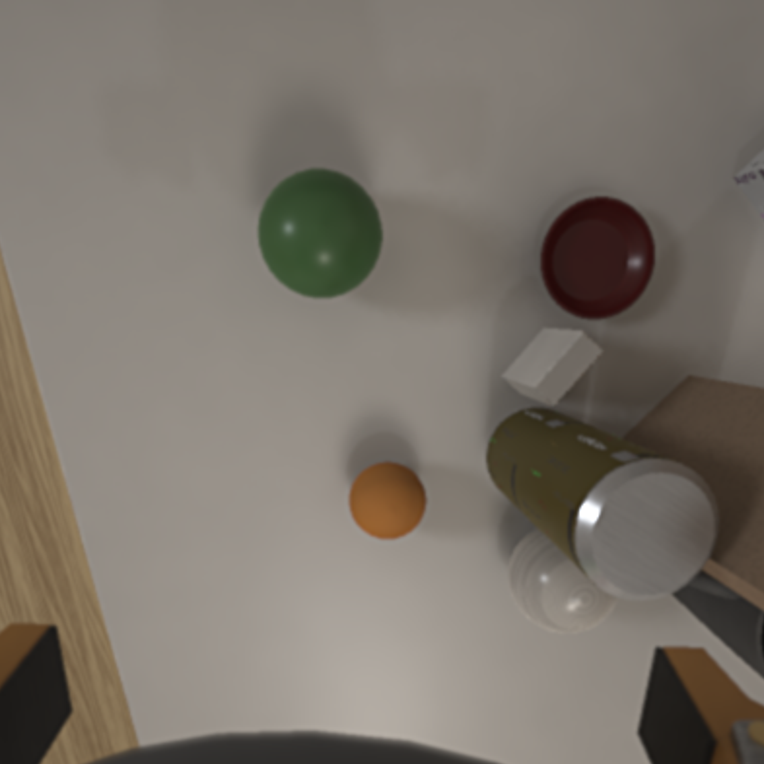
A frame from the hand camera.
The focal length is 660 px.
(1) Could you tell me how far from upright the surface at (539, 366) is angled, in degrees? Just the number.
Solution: 1
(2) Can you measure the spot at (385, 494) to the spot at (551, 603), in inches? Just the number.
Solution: 3.8
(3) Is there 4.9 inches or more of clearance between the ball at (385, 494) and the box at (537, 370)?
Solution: No
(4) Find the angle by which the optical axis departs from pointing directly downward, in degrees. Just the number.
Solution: 8
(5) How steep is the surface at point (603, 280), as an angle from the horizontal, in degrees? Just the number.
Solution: 0
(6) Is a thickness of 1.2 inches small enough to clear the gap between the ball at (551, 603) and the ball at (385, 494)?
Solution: Yes
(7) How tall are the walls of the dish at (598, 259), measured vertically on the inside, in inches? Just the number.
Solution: 0.4
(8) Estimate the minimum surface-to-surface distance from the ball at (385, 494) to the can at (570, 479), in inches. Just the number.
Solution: 1.5
